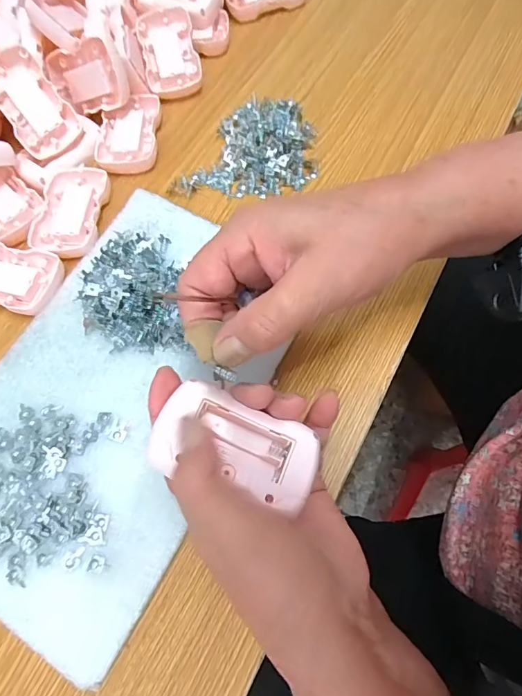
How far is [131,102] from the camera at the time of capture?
1.377 ft

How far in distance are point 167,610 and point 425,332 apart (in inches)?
18.13

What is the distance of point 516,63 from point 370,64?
138 millimetres

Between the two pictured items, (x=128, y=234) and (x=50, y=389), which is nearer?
(x=50, y=389)

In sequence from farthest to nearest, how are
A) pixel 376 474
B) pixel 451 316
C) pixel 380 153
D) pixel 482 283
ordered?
1. pixel 376 474
2. pixel 451 316
3. pixel 380 153
4. pixel 482 283

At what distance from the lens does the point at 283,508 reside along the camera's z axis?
0.203 metres

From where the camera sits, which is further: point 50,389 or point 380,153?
point 380,153

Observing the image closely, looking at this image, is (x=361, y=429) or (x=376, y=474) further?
(x=376, y=474)

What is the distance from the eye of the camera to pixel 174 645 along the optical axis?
0.774 ft

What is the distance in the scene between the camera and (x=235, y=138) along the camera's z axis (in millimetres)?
393

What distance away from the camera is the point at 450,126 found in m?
0.393

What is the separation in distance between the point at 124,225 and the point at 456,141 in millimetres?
306

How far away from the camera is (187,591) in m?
0.247

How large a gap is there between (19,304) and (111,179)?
14.3 centimetres

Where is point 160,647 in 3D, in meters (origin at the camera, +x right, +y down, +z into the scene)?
(-0.057, 0.172, 0.236)

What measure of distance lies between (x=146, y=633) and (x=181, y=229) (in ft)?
0.937

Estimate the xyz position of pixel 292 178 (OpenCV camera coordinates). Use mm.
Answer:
(27, -147, 372)

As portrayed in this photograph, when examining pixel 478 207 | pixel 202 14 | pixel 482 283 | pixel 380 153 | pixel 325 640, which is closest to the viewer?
pixel 325 640

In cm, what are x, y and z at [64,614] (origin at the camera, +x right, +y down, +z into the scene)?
(-11.4, 15.4, 23.9)

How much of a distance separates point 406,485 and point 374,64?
2.589 feet

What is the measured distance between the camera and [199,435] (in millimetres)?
185

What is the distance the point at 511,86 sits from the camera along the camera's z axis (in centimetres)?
40.2

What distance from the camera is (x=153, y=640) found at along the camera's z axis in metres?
0.237
